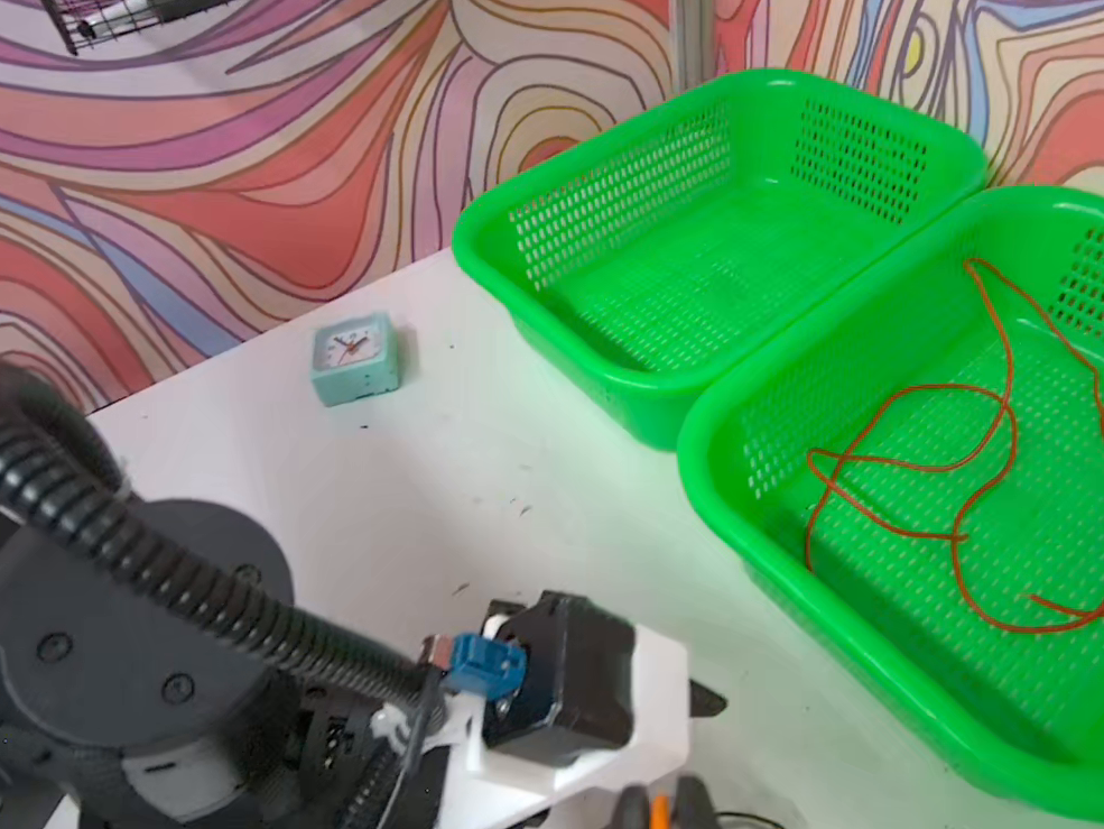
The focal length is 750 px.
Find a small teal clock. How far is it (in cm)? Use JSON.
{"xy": [353, 348], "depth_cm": 58.2}
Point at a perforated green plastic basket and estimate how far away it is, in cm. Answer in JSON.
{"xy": [667, 240], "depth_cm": 68.4}
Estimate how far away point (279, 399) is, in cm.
59.1
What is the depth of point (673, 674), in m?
0.193
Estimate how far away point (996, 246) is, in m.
0.545
